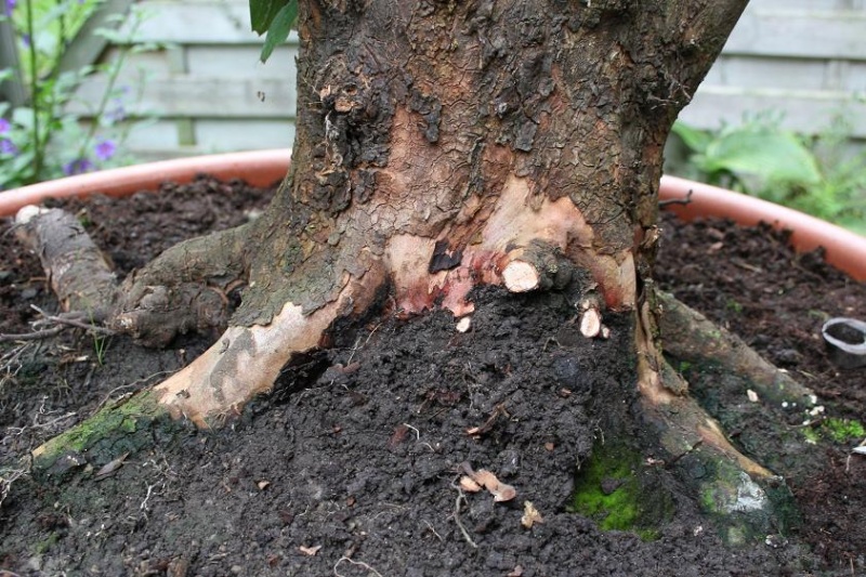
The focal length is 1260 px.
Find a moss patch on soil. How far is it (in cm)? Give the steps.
Location: (620, 492)
Edges: (582, 462), (660, 525)
Span in the image = √((660 - 582)² + (525 - 462)²) = 100 px
Actual span ≈ 4.8 cm
Depth = focal length · actual span / span in the image = 1260 · 4.8 / 100 = 60.5 cm
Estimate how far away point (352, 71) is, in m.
0.611
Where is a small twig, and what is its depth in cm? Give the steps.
Location: (74, 322)
Edges: (30, 307), (116, 333)
Span in the image = √((116 - 30)² + (333 - 307)²) = 90 px
Actual span ≈ 4.9 cm
Depth = focal length · actual span / span in the image = 1260 · 4.9 / 90 = 68.6 cm
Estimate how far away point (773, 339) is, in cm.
78.9
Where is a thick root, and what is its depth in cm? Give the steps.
Location: (709, 453)
Edges: (635, 331), (768, 535)
Span in the image = √((768 - 635)² + (535 - 331)²) = 244 px
Actual span ≈ 12.0 cm
Depth = focal length · actual span / span in the image = 1260 · 12.0 / 244 = 62.0 cm
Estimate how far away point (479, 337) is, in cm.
61.0
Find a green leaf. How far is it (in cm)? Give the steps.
Location: (763, 157)
Edges: (706, 149), (816, 165)
Span in the image = √((816 - 706)² + (165 - 149)²) = 111 px
Actual span ≈ 11.7 cm
Depth = focal length · actual span / span in the image = 1260 · 11.7 / 111 = 132.8 cm
